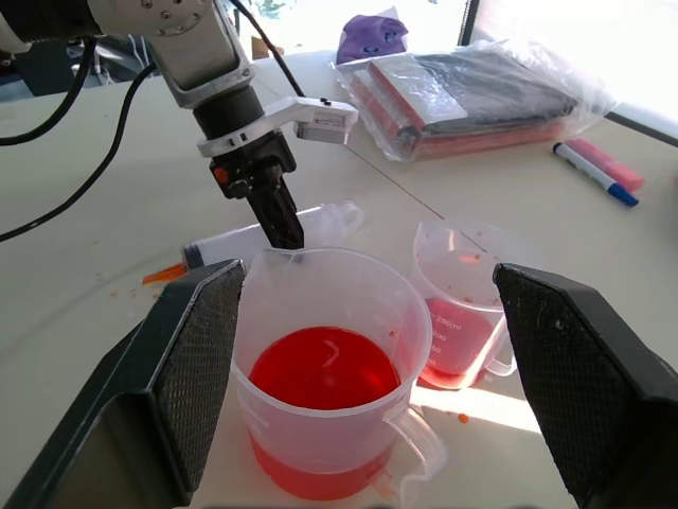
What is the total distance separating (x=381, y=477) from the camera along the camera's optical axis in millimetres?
238

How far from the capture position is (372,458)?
0.649ft

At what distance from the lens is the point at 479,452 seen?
0.823 ft

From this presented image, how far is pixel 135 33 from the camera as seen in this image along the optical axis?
23.1 centimetres

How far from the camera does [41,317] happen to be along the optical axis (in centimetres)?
31.1

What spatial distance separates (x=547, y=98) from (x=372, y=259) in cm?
44.1

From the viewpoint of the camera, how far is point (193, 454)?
68 mm

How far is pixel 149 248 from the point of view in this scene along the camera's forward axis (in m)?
0.369

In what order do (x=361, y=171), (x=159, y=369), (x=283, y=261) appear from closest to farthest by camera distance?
(x=159, y=369), (x=283, y=261), (x=361, y=171)

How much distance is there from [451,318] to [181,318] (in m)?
0.192

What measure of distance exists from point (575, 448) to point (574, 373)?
0.041 feet

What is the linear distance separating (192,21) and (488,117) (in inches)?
14.46

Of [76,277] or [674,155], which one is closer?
[76,277]

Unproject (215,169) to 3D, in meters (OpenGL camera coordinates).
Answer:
(-0.083, 0.060, -0.299)

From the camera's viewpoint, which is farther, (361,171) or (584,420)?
(361,171)

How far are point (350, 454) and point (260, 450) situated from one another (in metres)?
0.053

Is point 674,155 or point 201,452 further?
point 674,155

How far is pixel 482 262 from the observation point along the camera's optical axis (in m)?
0.261

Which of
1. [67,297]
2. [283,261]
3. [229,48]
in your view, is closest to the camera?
[283,261]

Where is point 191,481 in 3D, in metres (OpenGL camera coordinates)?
(-0.022, -0.037, -0.066)

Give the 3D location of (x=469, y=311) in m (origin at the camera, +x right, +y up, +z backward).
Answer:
(0.075, -0.031, -0.226)

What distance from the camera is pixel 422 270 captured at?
249 mm

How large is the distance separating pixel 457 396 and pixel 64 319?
28.9 centimetres
